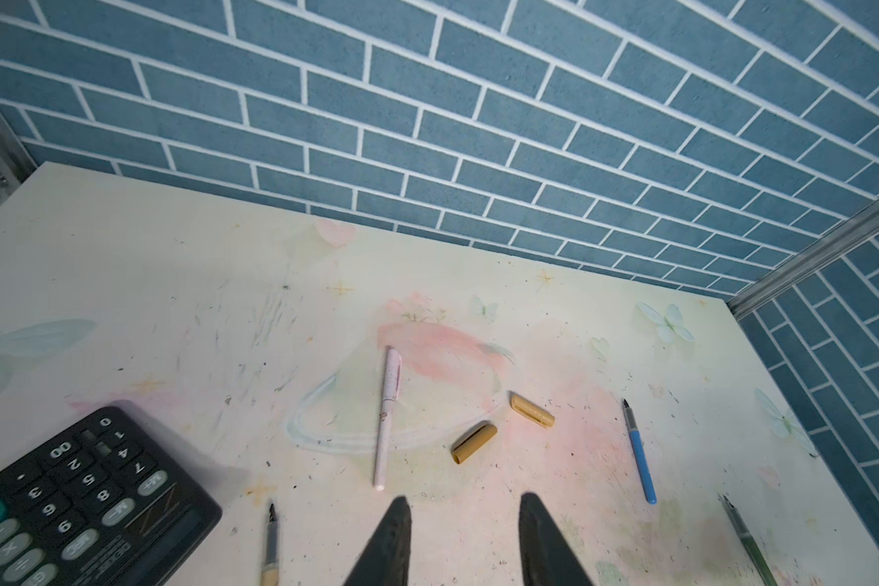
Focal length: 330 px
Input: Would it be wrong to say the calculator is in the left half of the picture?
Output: No
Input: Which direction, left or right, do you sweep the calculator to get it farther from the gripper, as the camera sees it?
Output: Left
